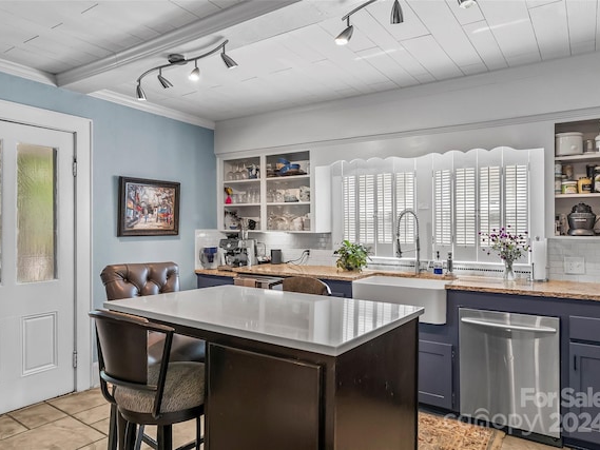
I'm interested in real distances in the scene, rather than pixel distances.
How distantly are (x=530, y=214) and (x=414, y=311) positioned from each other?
206cm

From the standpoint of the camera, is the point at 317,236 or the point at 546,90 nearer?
the point at 546,90

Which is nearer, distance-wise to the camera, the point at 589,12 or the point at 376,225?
the point at 589,12

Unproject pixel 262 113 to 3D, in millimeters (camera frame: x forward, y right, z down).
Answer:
(4537, -393, -1156)

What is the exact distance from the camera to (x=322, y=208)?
441cm

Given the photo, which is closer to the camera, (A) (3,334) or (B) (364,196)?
(A) (3,334)

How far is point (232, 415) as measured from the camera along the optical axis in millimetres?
1600

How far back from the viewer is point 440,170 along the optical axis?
382 cm

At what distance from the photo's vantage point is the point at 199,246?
4.70 meters

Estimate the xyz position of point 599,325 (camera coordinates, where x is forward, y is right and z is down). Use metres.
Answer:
(2.65, 1.78, 0.60)

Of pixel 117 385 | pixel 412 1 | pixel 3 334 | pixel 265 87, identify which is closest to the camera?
pixel 117 385

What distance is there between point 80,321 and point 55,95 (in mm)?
1816

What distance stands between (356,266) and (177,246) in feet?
5.96

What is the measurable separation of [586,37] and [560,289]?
5.24 feet

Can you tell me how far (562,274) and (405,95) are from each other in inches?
73.8

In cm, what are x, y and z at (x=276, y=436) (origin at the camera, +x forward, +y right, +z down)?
(149, -8, 72)

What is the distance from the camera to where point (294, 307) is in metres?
1.97

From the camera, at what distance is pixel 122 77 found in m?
3.15

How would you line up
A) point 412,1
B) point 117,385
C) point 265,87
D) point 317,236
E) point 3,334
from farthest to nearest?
1. point 317,236
2. point 265,87
3. point 3,334
4. point 412,1
5. point 117,385

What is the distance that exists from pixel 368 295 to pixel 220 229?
2.13 meters

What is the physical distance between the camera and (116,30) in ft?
8.53

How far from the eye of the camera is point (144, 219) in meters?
4.06

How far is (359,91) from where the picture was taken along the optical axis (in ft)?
12.6
